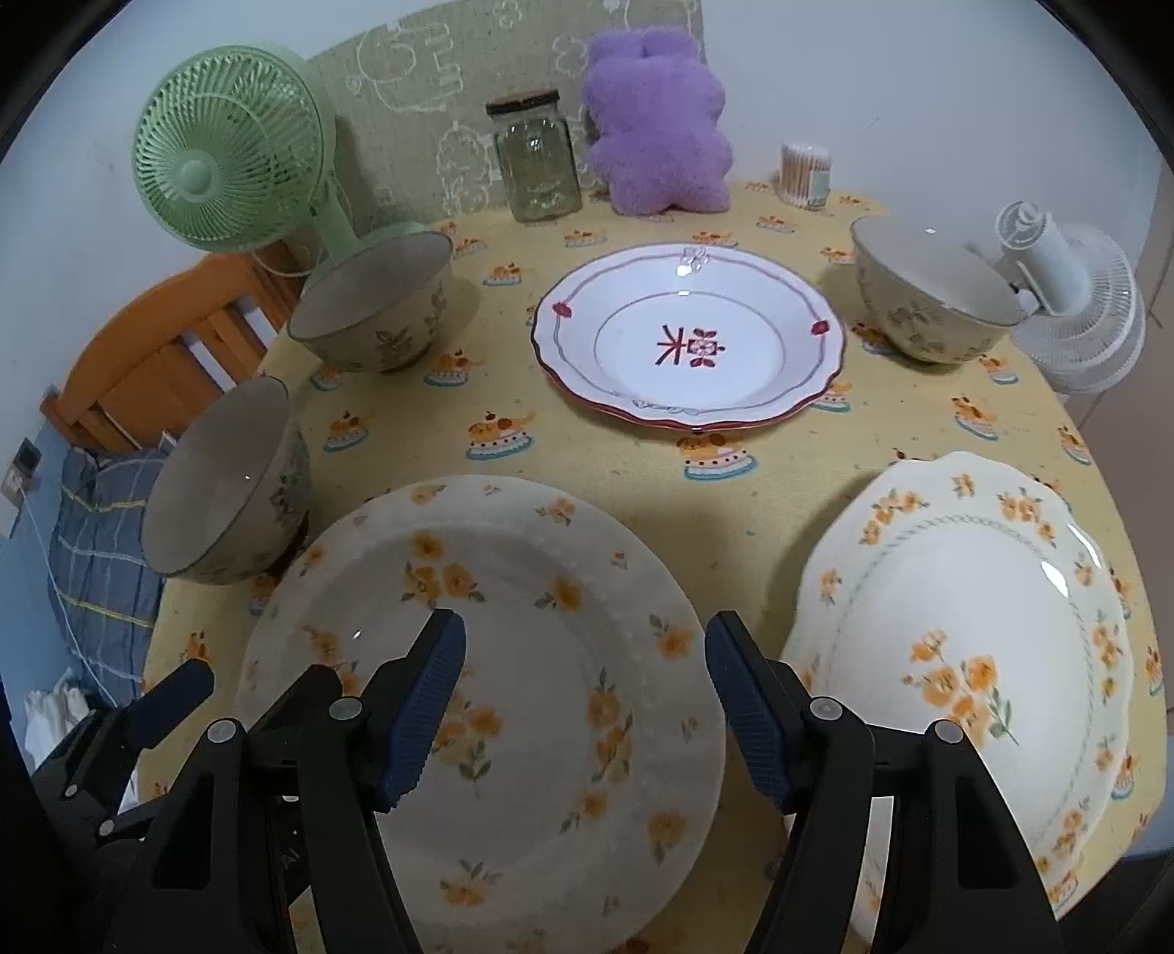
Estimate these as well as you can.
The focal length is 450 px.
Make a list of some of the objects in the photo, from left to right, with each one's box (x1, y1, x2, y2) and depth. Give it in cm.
floral ceramic bowl: [142, 376, 310, 584], 22.0 cm
white floral plate: [237, 476, 725, 954], 14.0 cm
floral ceramic bowl: [288, 231, 453, 371], 28.4 cm
glass jar: [486, 90, 582, 222], 31.4 cm
white floral plate: [532, 244, 845, 429], 25.9 cm
cotton swab container: [779, 143, 831, 211], 32.8 cm

